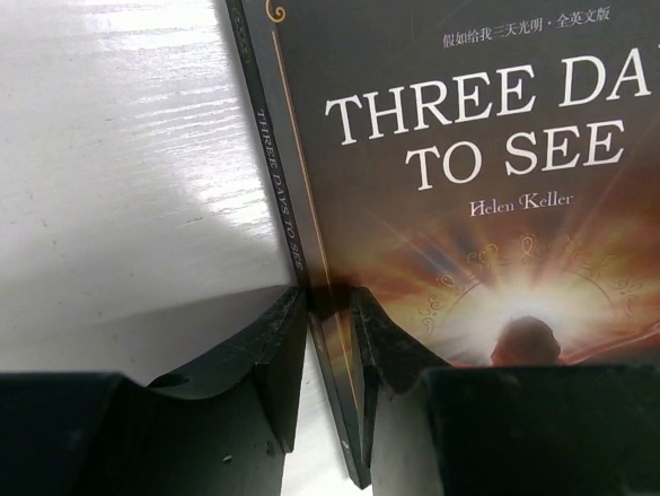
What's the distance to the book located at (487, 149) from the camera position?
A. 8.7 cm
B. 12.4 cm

B

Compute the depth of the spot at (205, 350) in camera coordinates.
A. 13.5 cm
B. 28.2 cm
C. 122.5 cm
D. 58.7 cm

A

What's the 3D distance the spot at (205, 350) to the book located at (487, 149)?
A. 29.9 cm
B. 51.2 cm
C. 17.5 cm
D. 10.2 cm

D

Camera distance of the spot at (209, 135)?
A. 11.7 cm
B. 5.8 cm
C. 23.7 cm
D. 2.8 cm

A

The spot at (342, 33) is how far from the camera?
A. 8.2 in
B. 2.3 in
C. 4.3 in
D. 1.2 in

C

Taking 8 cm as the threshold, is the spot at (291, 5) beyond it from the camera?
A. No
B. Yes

B

